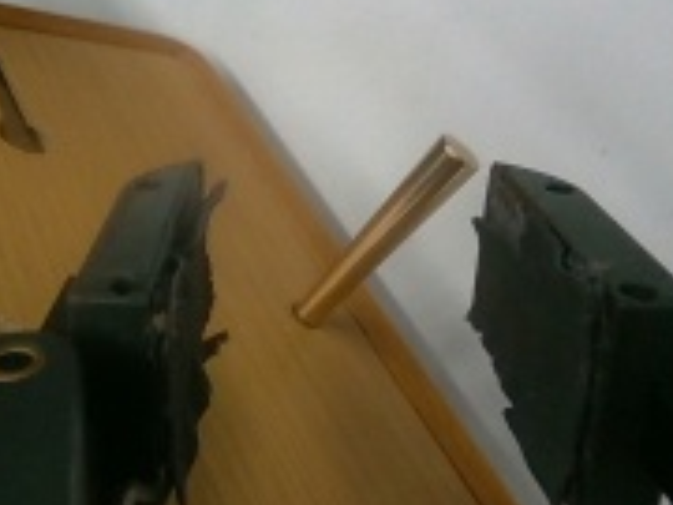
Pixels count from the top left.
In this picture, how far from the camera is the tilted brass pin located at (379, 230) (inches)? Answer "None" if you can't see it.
5.4
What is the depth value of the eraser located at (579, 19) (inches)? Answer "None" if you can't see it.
None
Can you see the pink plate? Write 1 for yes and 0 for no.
0
